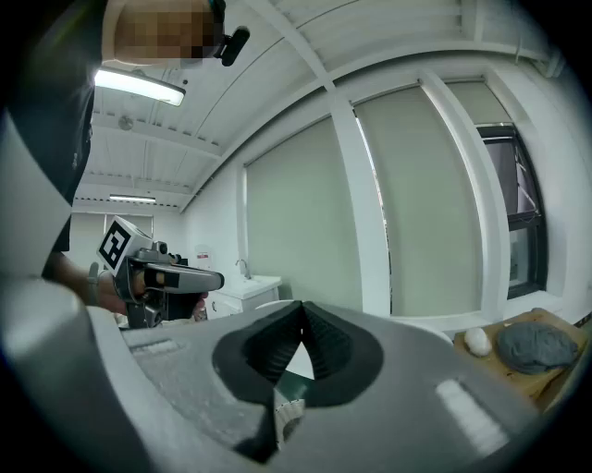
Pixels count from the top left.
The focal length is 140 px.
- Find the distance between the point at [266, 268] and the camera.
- 1.87 meters.
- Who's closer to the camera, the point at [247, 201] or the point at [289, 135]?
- The point at [289, 135].
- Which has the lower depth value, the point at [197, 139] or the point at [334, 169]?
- The point at [334, 169].
